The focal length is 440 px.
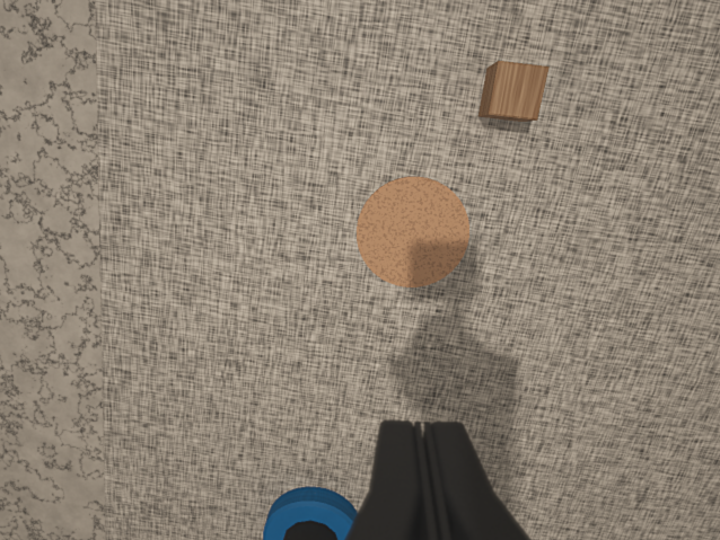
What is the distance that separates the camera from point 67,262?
111.3 cm

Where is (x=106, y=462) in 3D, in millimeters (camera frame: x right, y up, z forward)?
(-236, -180, 407)

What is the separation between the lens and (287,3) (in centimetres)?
29.1

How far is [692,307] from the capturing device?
341mm

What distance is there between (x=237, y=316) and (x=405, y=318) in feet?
0.451

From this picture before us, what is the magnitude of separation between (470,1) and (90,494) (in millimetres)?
1622

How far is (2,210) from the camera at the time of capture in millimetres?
1080

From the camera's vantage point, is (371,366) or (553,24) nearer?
(553,24)

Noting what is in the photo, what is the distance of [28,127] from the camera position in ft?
3.346

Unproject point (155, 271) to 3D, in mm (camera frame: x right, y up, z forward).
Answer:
(-164, -1, 349)

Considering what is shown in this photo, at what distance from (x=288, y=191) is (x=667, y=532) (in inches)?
18.19

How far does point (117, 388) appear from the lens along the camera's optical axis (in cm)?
38.3

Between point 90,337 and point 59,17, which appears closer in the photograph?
point 59,17

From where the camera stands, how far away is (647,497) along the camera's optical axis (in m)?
0.394

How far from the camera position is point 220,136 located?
0.317 meters

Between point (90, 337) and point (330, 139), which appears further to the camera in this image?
point (90, 337)

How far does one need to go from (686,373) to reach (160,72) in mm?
468
